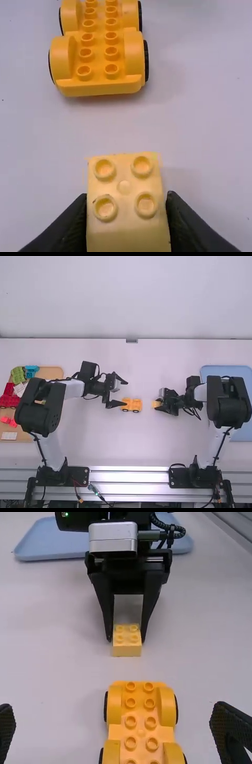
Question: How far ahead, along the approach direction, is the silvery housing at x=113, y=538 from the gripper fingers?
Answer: 12.2 centimeters

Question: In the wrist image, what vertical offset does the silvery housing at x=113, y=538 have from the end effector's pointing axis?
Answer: up 7.4 centimeters

